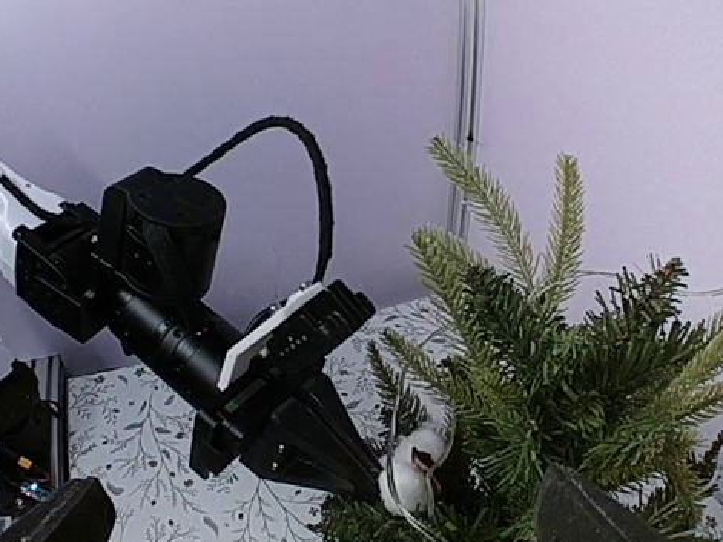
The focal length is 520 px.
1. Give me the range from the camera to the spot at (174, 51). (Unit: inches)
around 24.6 inches
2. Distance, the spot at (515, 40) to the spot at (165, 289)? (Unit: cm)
around 68.9 centimeters
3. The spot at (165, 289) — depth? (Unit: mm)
around 284 millimeters
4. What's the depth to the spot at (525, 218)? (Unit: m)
around 0.825 meters
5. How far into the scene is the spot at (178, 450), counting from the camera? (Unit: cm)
around 60.0 centimeters
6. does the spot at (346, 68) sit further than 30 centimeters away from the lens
yes
